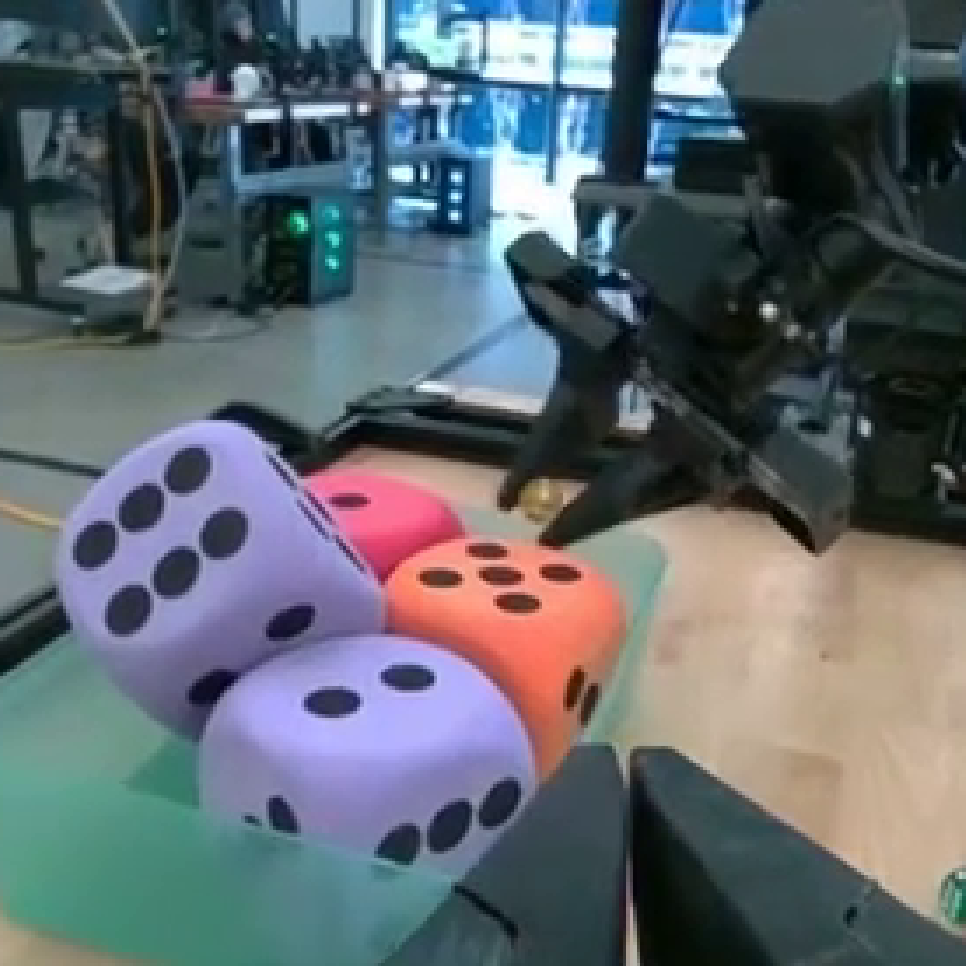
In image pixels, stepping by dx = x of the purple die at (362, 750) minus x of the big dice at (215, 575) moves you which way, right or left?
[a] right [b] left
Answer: a
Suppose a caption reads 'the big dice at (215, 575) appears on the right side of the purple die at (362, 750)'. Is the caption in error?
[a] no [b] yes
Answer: b
